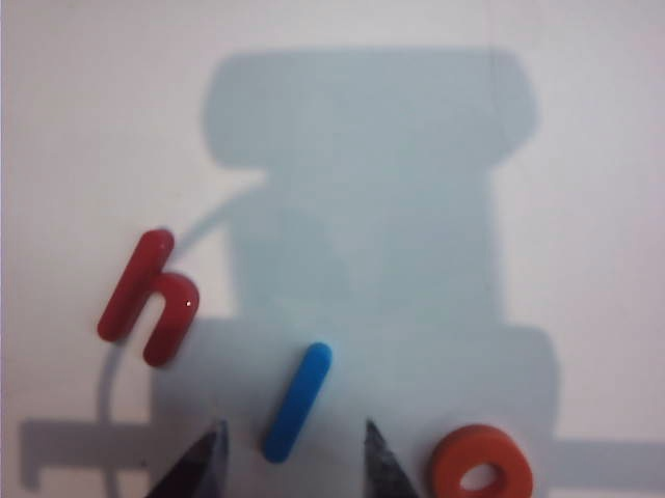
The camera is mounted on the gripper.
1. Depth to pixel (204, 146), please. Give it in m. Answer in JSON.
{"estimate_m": 0.123}
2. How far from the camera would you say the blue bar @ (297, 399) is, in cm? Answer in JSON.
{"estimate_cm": 12.2}
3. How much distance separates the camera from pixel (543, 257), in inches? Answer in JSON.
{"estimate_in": 4.7}
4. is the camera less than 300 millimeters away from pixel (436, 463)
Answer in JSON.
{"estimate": true}
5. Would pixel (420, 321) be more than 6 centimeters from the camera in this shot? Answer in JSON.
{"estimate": true}
